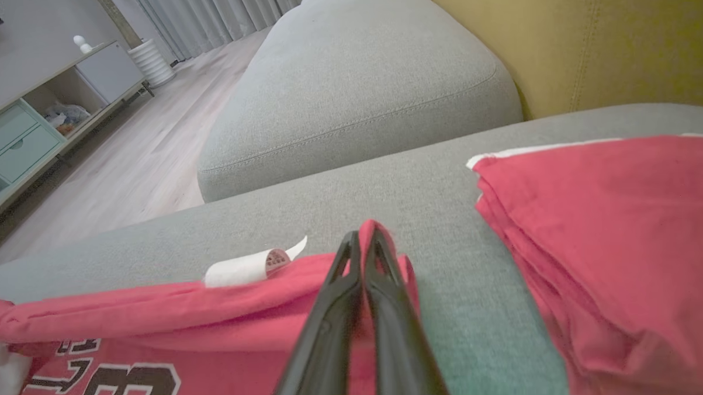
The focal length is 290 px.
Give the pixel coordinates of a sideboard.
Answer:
[20, 141]

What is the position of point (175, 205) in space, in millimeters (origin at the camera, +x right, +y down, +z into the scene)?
(-677, 31, 1121)

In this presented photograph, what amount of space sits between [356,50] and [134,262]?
48.0cm

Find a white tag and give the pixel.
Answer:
(249, 266)

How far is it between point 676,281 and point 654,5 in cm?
32.2

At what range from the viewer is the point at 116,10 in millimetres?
2553

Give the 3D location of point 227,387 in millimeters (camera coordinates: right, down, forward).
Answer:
(-66, 100, 145)

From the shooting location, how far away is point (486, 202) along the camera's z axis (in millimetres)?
161

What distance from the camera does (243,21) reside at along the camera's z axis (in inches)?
124.40

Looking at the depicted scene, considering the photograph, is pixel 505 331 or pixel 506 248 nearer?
pixel 505 331

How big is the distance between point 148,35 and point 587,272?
4.055m

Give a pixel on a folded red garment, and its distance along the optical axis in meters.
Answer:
(617, 246), 0.108 meters

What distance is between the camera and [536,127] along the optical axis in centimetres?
26.8

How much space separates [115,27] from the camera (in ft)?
8.816

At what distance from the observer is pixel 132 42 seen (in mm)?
2691

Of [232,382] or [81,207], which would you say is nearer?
[232,382]

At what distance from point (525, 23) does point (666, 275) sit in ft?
1.359

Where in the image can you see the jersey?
(161, 316)

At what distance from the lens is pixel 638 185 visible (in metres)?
0.127

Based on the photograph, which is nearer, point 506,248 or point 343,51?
point 506,248

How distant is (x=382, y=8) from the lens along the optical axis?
0.713 m
